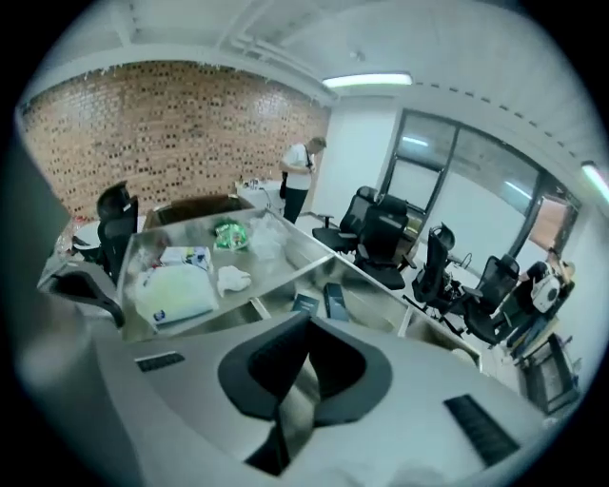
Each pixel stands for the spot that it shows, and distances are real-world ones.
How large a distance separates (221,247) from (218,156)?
1998 millimetres

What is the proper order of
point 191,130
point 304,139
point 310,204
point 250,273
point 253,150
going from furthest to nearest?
point 310,204, point 304,139, point 253,150, point 191,130, point 250,273

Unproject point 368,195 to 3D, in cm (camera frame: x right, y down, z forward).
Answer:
(77.1, -55.4, 162.5)

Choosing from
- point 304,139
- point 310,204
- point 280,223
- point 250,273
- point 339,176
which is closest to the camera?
point 250,273

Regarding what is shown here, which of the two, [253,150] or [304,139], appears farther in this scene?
[304,139]

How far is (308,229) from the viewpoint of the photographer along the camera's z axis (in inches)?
113.79

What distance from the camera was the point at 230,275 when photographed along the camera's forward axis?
29.9cm

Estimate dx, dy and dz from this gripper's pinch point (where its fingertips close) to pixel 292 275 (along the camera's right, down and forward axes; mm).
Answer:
(-18, 12, 157)

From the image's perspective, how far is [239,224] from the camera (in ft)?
1.501

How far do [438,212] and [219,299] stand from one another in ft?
9.307

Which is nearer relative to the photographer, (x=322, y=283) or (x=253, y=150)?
(x=322, y=283)

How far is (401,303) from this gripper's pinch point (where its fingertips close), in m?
0.253

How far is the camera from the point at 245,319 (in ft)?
0.711

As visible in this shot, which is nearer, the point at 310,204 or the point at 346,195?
the point at 346,195

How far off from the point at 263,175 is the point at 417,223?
2.781 meters

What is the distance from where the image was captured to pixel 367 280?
11.54 inches

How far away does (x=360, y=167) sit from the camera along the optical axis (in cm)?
232.3

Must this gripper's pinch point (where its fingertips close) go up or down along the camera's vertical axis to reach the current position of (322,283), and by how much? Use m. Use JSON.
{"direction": "down", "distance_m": 0.058}

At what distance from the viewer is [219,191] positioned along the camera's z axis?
1923mm

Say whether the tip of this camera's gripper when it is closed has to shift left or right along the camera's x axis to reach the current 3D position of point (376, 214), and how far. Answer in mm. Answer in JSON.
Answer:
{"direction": "right", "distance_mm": 763}

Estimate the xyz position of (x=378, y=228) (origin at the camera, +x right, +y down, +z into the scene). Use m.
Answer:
(0.794, -0.130, 1.466)

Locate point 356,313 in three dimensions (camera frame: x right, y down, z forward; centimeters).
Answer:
(11.9, 17.2, 30.5)

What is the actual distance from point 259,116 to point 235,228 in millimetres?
2240

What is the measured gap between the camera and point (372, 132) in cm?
195.5

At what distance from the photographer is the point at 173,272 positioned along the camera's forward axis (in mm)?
198

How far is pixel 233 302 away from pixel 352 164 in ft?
9.377

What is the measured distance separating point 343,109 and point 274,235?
3.143 metres
